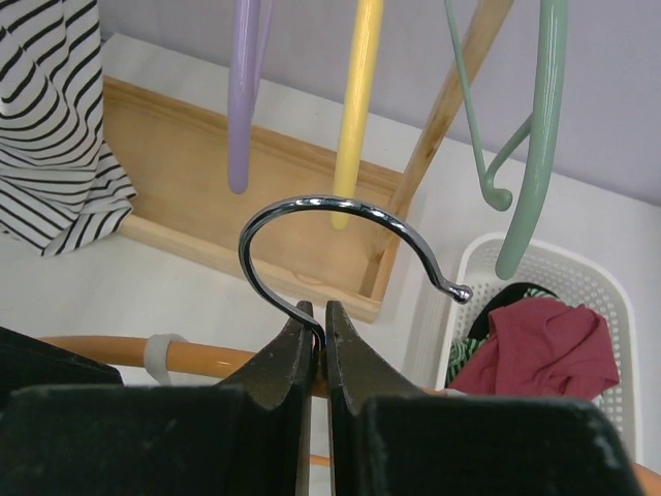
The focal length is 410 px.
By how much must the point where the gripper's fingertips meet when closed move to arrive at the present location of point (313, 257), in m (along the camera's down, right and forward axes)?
(-0.011, -0.022, 0.460)

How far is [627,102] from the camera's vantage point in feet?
1.997

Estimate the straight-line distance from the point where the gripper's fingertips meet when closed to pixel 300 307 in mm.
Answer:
18

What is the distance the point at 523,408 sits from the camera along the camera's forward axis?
0.108ft

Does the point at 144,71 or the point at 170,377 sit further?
the point at 144,71

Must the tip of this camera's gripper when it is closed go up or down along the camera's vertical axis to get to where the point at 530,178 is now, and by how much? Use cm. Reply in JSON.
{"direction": "up", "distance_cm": 5.2}

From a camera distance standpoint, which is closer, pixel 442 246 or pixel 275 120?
pixel 442 246

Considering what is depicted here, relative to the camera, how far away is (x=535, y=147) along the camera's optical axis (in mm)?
171

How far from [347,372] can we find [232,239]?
54.9 centimetres

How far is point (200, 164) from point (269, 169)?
0.111m

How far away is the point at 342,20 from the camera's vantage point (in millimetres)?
635

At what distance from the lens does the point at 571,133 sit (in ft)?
2.231

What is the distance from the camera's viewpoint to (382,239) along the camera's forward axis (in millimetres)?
558

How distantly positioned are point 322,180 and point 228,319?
275 mm

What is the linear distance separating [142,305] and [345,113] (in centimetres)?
48.1

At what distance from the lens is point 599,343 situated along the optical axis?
18.91 inches

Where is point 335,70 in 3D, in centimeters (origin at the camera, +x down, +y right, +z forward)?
(-32.3, 0.9, 72.0)

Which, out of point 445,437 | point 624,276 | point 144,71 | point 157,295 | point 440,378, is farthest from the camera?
point 144,71

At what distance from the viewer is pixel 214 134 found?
685 mm

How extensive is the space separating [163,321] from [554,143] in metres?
0.513

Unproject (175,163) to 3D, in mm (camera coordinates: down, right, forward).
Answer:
(-143, -253, 658)

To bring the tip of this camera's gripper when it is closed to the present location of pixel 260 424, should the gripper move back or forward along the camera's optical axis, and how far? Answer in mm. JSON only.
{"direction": "back", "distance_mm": 111}

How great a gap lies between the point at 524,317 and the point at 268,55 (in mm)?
612

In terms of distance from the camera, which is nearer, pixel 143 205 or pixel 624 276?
pixel 143 205

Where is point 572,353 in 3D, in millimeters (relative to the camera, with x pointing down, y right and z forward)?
(122, 289, 478)

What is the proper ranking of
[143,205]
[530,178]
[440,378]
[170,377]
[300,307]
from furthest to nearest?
[143,205], [440,378], [530,178], [170,377], [300,307]

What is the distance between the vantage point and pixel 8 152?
1.350 ft
